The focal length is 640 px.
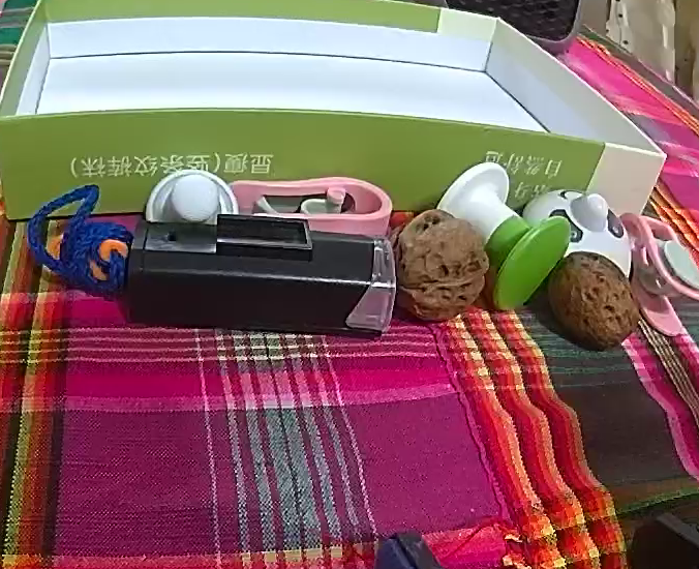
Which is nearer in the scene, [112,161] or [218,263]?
[218,263]

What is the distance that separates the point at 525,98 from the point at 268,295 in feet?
0.73

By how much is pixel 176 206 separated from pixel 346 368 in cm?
5.9

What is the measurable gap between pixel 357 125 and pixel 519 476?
0.11 m

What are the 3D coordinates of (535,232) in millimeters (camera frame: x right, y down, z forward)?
(53, -15, 174)

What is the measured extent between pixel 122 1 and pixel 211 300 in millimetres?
195

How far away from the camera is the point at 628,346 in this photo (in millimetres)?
193

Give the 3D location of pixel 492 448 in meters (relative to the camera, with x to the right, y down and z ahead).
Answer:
(0.036, 0.038, 0.149)

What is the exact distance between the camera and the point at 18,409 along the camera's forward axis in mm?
127

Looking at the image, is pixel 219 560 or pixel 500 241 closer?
pixel 219 560

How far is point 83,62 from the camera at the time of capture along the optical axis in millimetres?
273

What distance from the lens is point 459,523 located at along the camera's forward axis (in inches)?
5.17

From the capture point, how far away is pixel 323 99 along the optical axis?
27.6 cm

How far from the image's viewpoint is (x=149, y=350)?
5.88 inches

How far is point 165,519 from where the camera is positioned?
0.382 ft

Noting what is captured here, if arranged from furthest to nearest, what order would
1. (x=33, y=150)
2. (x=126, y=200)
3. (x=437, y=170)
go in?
1. (x=437, y=170)
2. (x=126, y=200)
3. (x=33, y=150)

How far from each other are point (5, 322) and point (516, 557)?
0.14 metres

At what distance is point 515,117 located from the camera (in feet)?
1.01

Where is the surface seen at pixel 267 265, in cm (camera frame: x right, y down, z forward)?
(-2.0, -0.5, 15.3)

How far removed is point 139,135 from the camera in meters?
0.17

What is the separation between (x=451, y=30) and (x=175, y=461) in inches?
11.25

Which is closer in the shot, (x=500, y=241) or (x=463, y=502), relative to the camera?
(x=463, y=502)

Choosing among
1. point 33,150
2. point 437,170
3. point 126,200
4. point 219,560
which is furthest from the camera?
point 437,170
